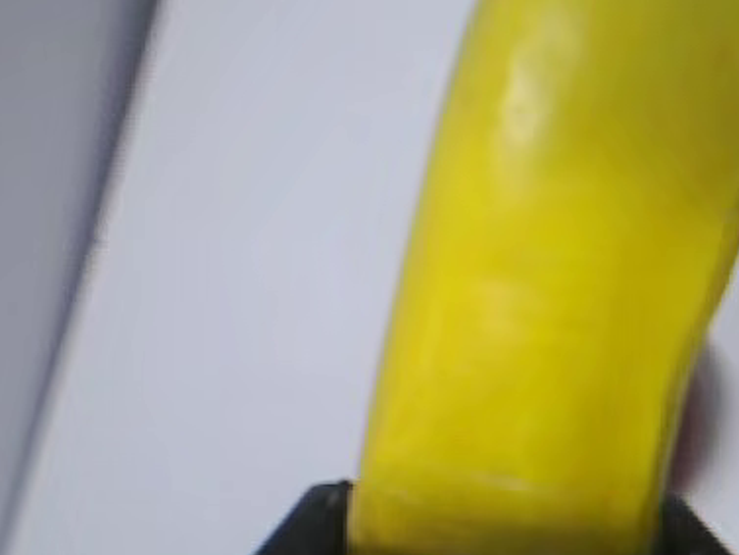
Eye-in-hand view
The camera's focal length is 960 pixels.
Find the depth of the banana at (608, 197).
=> approximately 83 millimetres
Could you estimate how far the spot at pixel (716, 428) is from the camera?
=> approximately 331 millimetres
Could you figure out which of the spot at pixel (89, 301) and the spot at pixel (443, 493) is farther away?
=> the spot at pixel (89, 301)
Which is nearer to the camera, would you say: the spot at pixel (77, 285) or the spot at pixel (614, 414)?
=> the spot at pixel (614, 414)
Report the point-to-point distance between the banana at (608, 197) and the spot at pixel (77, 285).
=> approximately 505 millimetres
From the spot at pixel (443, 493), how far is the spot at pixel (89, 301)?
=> approximately 487 millimetres
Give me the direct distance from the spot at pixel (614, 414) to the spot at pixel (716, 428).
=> approximately 270 millimetres
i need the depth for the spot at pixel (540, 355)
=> approximately 84 millimetres
